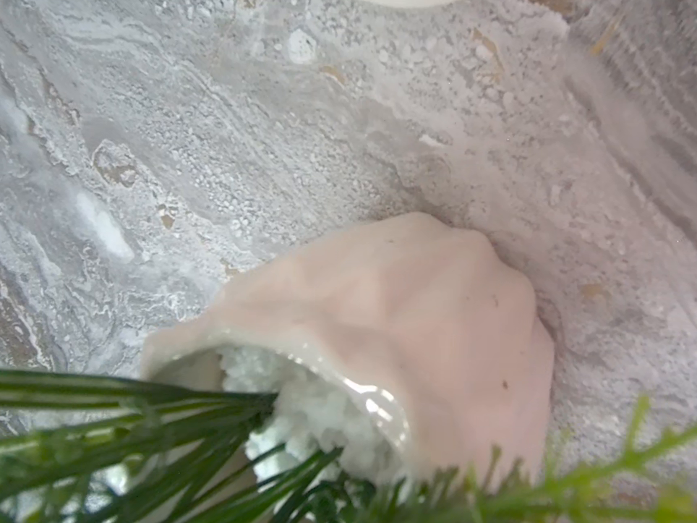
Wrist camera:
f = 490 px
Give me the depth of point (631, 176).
Its depth is about 125 millimeters.
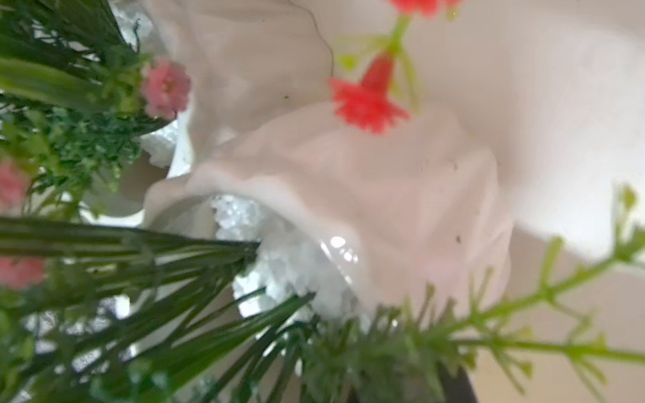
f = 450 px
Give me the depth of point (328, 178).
Its depth is about 97 millimeters.
